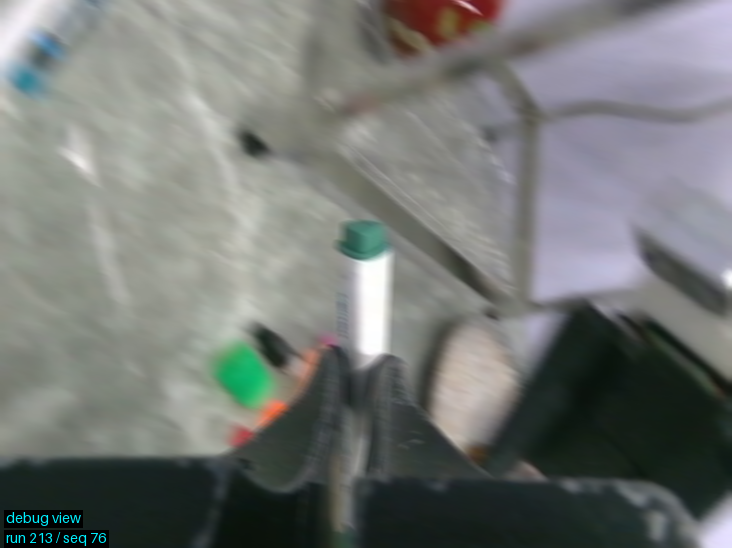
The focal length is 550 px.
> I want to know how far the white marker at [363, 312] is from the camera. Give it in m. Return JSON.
{"estimate_m": 0.133}
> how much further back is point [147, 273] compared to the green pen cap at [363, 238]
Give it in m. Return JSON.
{"estimate_m": 0.162}
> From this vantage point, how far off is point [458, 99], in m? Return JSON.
{"estimate_m": 0.694}
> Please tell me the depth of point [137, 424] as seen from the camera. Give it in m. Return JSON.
{"estimate_m": 0.269}
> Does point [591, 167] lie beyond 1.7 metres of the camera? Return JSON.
{"estimate": false}
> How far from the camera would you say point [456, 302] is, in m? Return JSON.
{"estimate_m": 0.598}
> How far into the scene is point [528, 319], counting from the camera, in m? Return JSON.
{"estimate_m": 0.812}
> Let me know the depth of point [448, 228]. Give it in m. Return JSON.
{"estimate_m": 0.604}
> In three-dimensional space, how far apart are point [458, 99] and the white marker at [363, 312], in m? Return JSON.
{"estimate_m": 0.616}
